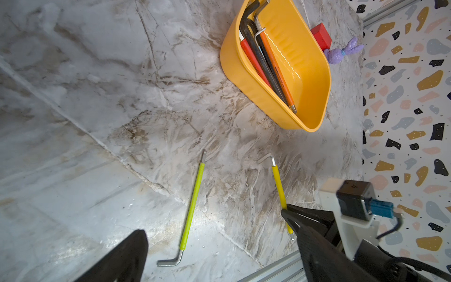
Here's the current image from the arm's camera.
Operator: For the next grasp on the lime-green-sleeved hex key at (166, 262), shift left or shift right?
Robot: Compared with the jaws, the lime-green-sleeved hex key at (166, 262) is off to the left.
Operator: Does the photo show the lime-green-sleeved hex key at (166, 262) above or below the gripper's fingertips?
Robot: In the photo, the lime-green-sleeved hex key at (166, 262) is below the gripper's fingertips.
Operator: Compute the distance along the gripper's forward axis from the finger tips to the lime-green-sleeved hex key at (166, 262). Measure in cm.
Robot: The approach-axis offset between the TCP and the lime-green-sleeved hex key at (166, 262) is 6.8 centimeters.
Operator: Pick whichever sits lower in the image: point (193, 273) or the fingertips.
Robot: In the image, point (193, 273) appears lower than the fingertips.
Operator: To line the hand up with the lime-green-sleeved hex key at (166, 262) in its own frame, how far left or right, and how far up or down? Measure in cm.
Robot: In the gripper's own frame, pointing the fingers straight at the lime-green-sleeved hex key at (166, 262) calls for a shift of 7.9 centimeters left and 14.8 centimeters down.
